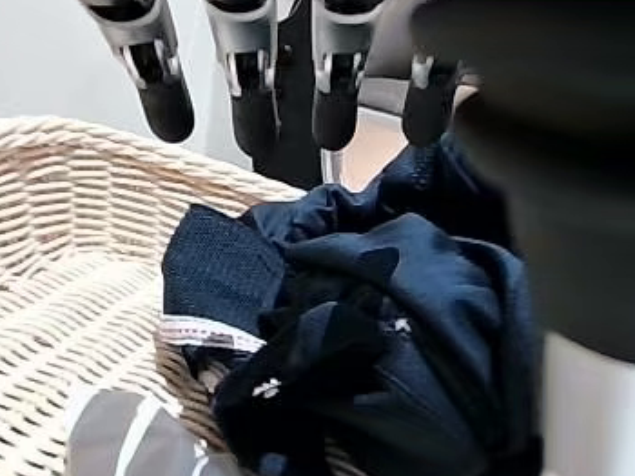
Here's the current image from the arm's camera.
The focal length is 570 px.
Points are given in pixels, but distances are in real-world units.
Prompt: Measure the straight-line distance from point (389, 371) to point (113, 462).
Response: 9.1 cm

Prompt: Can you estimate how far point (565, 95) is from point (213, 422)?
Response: 18.8 cm

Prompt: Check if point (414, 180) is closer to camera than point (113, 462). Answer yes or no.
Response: no

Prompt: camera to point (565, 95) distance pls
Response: 5.6 cm

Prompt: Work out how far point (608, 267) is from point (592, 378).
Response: 1.6 cm

